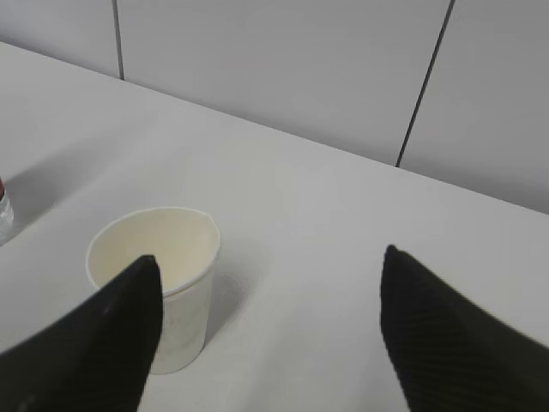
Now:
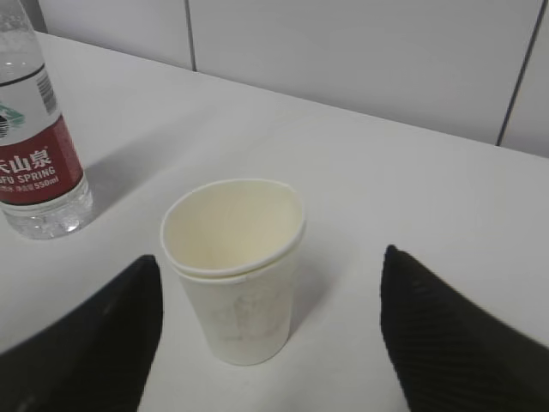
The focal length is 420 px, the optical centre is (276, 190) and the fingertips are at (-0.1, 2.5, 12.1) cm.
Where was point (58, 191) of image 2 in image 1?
out of view
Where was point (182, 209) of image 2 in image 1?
[107, 237]
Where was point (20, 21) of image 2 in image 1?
out of view
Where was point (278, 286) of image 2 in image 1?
[195, 305]
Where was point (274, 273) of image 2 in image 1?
[192, 294]
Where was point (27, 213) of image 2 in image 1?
out of view
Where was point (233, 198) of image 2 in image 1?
[156, 225]
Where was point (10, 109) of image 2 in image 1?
out of view
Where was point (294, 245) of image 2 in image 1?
[210, 269]
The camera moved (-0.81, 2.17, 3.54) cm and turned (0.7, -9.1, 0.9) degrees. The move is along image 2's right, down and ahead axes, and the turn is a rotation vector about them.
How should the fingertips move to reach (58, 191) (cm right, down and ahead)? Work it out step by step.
In image 1: out of view, so can't triangulate
Estimated depth ≈ 31.5 cm
Right of the camera ≈ -16.2 cm
Down from the camera ≈ 0.1 cm
Offset = (right, down, depth) − fingertips = (-16.2, 0.1, 31.5) − (-0.1, 2.5, 12.1) = (-16.1, -2.4, 19.4) cm
If I closed now, would that point be between the fingertips? no
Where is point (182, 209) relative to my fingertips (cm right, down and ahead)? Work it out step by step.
In image 1: (107, 237)
Lens distortion: small
With the camera's turn undone = (107, 237) rotated by (-0.7, 9.1, -0.9) degrees = (181, 242)
Shift in y = 242 − 209 = 33 px
Pixels from centre = 242 − 190 = 52 px
Depth = (focal length × move down − pixels from centre × move ahead) ÷ shift = (420 × 2.17 − 52 × 3.54) ÷ 33 = (911.4 − 184.08) ÷ 33 = 727.32 ÷ 33 = 22.0 cm
Right of the camera = (x − centre x) × depth ÷ focal length = (182 − 276) × 22.0 ÷ 420 = -4.9 cm
Down from the camera = (y − centre y) × depth ÷ focal length = (209 − 190) × 22.0 ÷ 420 = 1.0 cm
Offset = (right, down, depth) − fingertips = (-4.9, 1.0, 22.0) − (-0.1, 2.5, 12.1) = (-4.8, -1.5, 9.9) cm
If I closed now, would that point be between the fingertips? no
